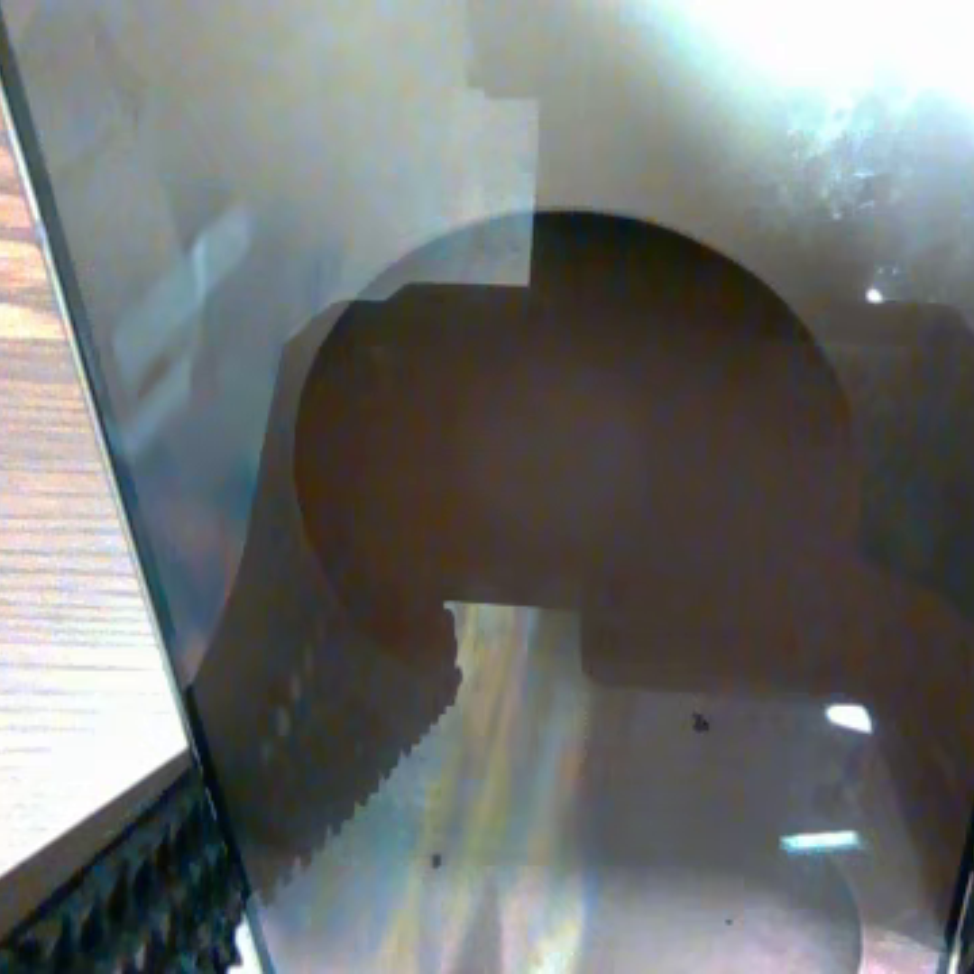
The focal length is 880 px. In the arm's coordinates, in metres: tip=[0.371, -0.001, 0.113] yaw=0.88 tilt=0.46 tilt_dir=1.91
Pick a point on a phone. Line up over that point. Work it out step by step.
Phone: pixel (588, 296)
Going straight down, the gripper lands at: (612, 799)
Error right in the picture ~ -0.007 m
Error up in the picture ~ 0.050 m
Picture right, in the arm's axes = (cos(yaw), sin(yaw)) = (cos(0.88), sin(0.88)) = (0.637, 0.771)
Picture up, in the arm's axes = (-sin(yaw), cos(yaw)) = (-0.771, 0.637)
Move = error right * picture right + error up * picture up = -0.007 * (0.637, 0.771) + 0.050 * (-0.771, 0.637) = (-0.043, 0.026) m
New position = tip + move = (0.371, -0.001) + (-0.043, 0.026) = (0.328, 0.025) m
Length of the move = sqrt((-0.043)**2 + 0.026**2) = 0.050 m
Lined up before the move (within 0.02 m)? 0.050 >= 0.02, so no
